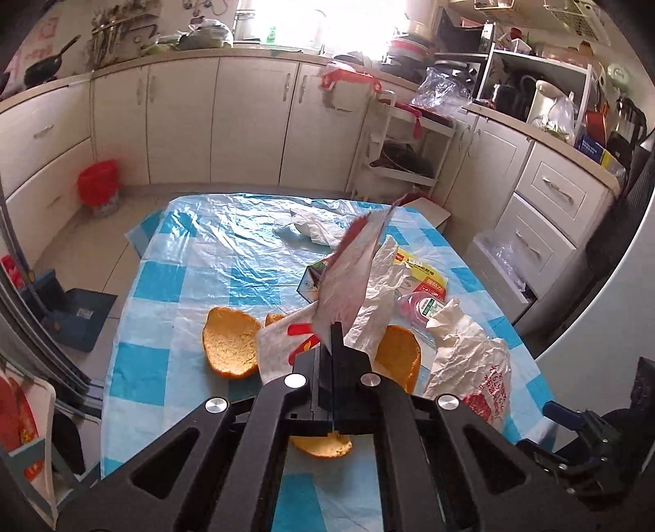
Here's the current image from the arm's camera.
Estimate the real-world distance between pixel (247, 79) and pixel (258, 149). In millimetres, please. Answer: 364 millimetres
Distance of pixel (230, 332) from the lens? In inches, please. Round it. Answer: 8 inches
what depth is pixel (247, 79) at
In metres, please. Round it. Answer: 0.86 metres
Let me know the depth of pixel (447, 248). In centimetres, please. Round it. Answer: 43 centimetres
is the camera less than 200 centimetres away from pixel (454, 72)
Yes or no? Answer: yes
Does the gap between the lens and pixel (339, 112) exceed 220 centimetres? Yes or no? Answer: no
